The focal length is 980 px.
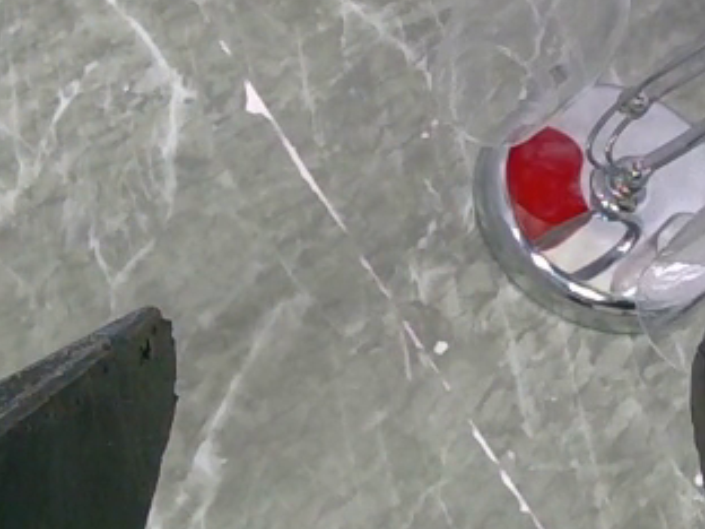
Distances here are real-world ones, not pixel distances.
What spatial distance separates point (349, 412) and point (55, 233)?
0.161 metres

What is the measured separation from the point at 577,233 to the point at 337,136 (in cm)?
13.6

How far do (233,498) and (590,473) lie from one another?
0.545 ft

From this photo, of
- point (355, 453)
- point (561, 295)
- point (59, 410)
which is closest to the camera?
point (59, 410)

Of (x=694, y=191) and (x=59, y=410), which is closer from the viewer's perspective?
(x=59, y=410)

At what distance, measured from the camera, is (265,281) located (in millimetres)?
480

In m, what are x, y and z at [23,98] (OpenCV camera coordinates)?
(-0.162, -0.083, 0.505)

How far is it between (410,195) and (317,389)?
117 millimetres

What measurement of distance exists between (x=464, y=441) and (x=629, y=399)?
3.53 inches

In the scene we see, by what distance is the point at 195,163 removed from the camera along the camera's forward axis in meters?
0.502

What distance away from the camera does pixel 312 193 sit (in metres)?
0.505

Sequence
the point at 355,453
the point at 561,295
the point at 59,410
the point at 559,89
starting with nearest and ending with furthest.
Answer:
the point at 59,410, the point at 559,89, the point at 355,453, the point at 561,295

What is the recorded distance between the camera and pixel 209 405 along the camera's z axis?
0.452m

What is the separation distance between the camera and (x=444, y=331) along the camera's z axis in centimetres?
48.2

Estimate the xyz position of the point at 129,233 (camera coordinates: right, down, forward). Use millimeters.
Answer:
(-104, -15, 482)

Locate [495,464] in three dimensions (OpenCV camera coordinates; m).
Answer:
(0.068, 0.093, 0.457)

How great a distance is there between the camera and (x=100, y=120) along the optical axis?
1.659 feet

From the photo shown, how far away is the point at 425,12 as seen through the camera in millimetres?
567

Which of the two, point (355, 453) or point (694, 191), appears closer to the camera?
point (355, 453)

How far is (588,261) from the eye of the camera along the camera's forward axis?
489 mm

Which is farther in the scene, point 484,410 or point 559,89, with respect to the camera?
point 484,410

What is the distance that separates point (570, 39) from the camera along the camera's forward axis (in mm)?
352

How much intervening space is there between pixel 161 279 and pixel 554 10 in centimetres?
23.1
